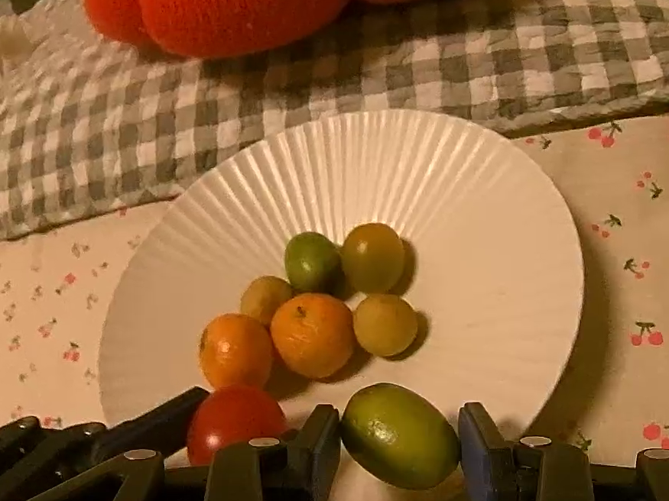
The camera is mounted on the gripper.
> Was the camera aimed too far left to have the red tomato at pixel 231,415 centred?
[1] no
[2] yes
[1]
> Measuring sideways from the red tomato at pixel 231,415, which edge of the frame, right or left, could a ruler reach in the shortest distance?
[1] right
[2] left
[2]
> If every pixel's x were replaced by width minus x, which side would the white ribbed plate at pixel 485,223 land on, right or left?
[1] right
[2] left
[2]
